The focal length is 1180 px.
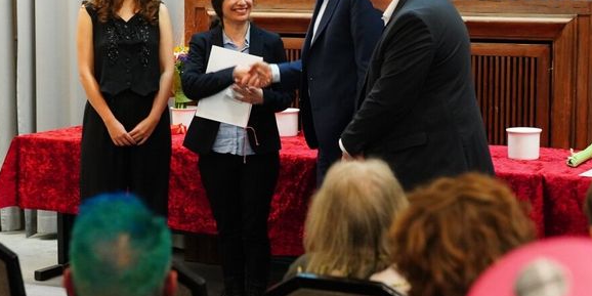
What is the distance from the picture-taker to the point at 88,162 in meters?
4.51

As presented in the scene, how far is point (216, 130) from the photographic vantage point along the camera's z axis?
4.26 m

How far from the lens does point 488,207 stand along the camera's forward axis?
1.57 meters

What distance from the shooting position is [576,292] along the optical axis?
0.90 meters

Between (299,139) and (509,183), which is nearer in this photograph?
(509,183)

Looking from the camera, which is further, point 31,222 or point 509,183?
point 31,222

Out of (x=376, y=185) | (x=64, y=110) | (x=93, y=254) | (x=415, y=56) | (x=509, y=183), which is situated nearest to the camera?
(x=93, y=254)

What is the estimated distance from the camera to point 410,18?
341 cm

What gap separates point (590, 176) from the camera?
4.10 metres

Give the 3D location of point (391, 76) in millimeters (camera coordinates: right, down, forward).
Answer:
(278, -208, 3428)

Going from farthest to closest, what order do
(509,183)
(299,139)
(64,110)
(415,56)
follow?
(64,110)
(299,139)
(509,183)
(415,56)

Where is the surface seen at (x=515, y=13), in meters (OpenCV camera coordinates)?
(0.97, -0.59, 5.20)

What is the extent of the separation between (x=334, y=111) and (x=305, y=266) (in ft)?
4.36

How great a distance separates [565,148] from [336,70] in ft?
5.42

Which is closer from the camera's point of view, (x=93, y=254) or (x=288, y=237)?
(x=93, y=254)

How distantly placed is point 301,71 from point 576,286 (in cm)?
330

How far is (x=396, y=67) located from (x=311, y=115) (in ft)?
2.46

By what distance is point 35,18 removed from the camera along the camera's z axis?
252 inches

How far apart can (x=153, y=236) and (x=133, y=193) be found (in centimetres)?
291

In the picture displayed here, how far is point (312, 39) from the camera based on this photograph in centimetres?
398

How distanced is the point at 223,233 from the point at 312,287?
213 centimetres

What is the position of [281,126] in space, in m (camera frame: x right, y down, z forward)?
(-0.06, -0.09, 5.12)

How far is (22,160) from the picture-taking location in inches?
204
